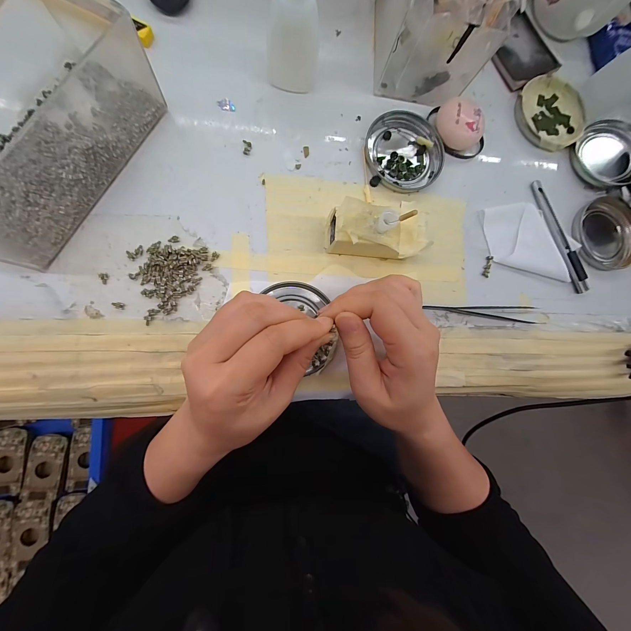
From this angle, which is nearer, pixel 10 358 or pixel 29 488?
pixel 10 358

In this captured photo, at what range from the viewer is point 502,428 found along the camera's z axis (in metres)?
1.237

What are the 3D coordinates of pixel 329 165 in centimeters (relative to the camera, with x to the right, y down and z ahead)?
(1.3, -14.3, 25.3)

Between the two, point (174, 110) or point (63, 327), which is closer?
point (63, 327)

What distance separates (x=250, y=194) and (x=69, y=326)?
181 millimetres

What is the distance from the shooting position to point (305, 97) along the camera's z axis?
257 millimetres

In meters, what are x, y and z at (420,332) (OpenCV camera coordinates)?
(0.066, 0.010, 0.167)

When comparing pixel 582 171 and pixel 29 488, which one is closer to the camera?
pixel 582 171

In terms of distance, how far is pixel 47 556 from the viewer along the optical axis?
22.4 centimetres

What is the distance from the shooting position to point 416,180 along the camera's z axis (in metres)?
0.264

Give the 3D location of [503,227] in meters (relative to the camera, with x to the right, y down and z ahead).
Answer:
(0.194, -0.091, 0.274)

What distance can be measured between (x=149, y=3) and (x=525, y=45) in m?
0.388

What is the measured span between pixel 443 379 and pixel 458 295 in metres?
0.082

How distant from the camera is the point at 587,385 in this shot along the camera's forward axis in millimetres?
275

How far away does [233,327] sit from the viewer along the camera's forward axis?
0.145 m

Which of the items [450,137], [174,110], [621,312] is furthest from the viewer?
[621,312]

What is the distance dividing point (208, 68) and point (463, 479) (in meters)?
0.460

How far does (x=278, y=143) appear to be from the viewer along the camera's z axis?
0.247 meters

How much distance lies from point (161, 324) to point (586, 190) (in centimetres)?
46.0

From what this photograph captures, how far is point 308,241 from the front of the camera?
0.243 m

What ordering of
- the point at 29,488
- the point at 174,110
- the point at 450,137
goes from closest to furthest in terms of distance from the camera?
the point at 174,110
the point at 450,137
the point at 29,488

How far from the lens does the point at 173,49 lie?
242mm

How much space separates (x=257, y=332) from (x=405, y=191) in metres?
0.212
